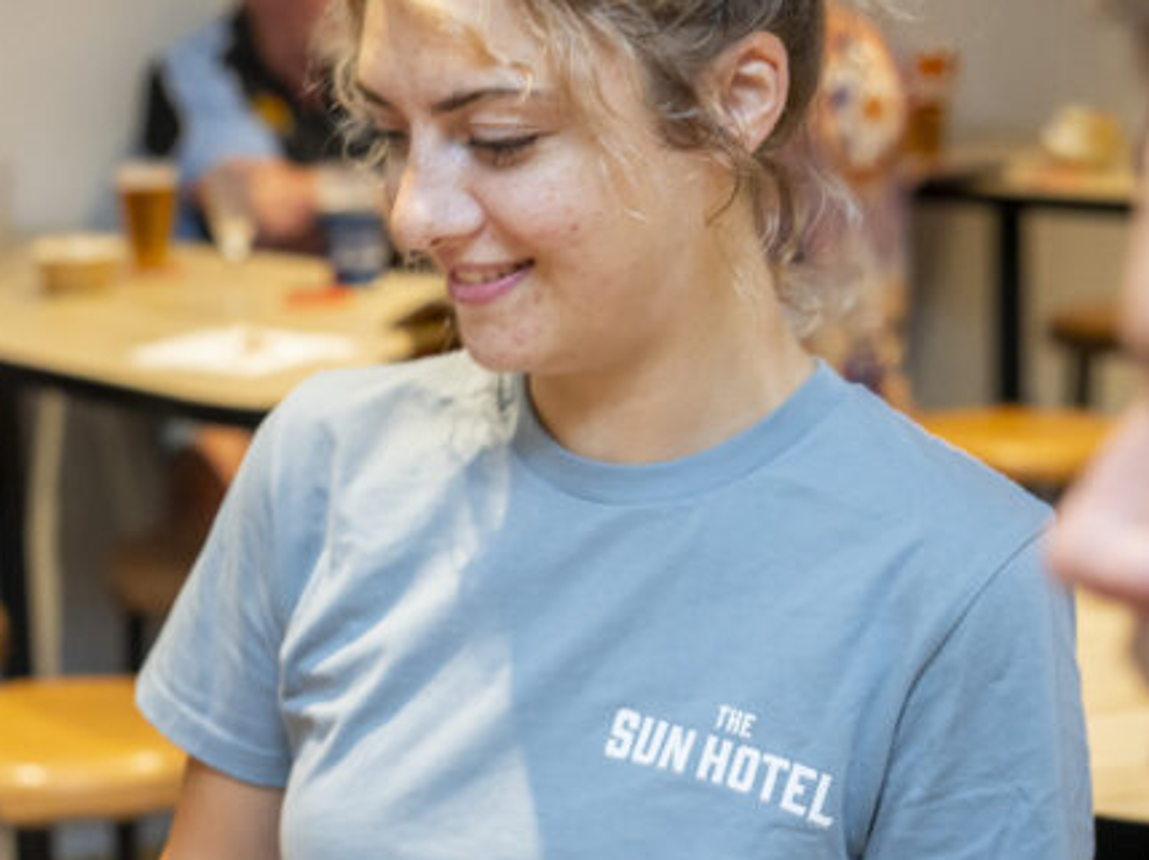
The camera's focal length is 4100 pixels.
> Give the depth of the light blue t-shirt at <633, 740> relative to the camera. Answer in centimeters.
175 centimeters
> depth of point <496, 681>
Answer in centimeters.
179 centimeters
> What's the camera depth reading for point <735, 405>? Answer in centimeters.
180 centimeters
